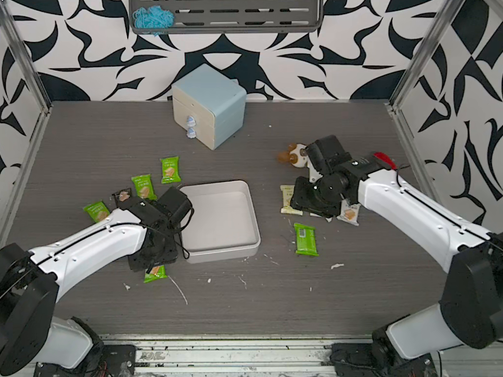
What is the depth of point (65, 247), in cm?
49.1
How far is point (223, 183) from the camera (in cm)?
95.6
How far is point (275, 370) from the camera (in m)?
0.751
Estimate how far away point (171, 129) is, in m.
1.148
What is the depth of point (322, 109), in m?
1.238
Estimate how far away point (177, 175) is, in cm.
103.1
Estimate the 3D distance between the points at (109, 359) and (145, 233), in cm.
35.5
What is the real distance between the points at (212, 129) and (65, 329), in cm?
60.1
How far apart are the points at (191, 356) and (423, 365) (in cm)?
46.9
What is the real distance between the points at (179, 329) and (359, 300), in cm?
41.4
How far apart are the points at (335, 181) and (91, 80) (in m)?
0.855
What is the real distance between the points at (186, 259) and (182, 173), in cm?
25.4
